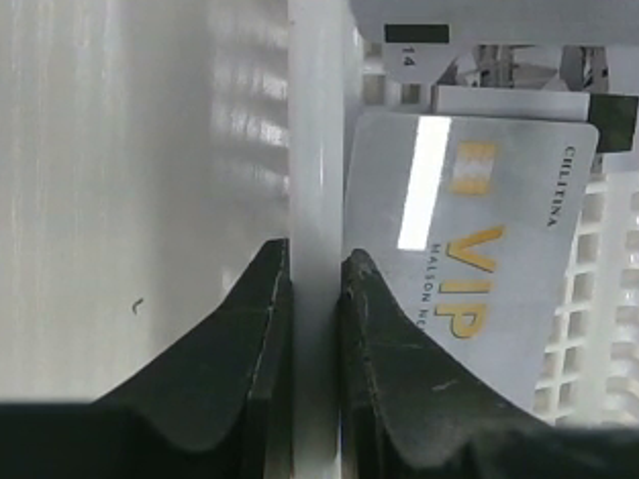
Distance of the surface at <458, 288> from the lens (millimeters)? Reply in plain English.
In this image, the depth of the surface at <458, 288> is roughly 172 millimeters.
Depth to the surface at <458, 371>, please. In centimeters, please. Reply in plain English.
The depth of the surface at <458, 371> is 9.2 centimeters.
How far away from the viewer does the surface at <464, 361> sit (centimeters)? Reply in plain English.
Along the camera's viewing axis, the surface at <464, 361> is 18.3 centimeters out.
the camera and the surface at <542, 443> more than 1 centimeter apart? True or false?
True.
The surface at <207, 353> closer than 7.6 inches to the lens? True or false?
True.
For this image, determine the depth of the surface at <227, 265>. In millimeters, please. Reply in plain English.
The distance between the lens and the surface at <227, 265> is 157 millimeters.
